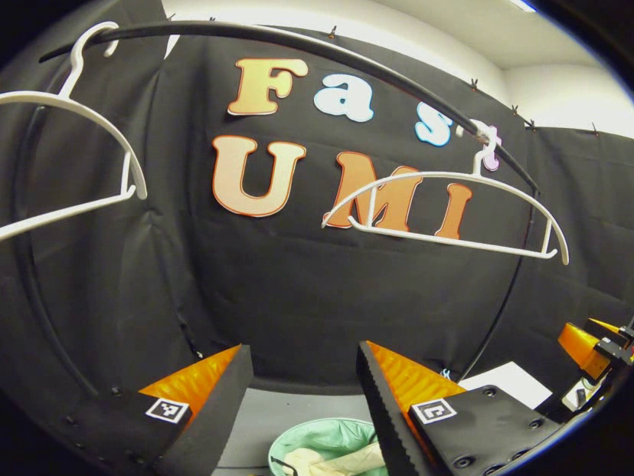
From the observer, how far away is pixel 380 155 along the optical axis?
33.10 inches

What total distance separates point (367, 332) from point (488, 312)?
711mm

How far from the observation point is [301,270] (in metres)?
0.927

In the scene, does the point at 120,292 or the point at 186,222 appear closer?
the point at 120,292

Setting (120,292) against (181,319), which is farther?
(181,319)

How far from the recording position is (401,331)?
3.422ft

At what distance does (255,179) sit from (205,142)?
0.837ft

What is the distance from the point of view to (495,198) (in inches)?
36.08

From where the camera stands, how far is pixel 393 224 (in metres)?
0.913

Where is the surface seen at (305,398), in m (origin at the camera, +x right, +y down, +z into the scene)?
(-0.049, 1.039, 1.113)

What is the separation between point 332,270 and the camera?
0.936m

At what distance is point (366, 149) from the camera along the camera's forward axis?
0.828 m

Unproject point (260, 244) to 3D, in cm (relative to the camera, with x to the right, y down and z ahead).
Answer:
(-20.8, 2.6, 88.7)

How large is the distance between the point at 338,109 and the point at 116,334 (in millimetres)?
1199

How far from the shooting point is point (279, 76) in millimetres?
716

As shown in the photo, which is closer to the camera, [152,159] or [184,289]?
[152,159]

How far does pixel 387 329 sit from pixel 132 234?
1.140 meters
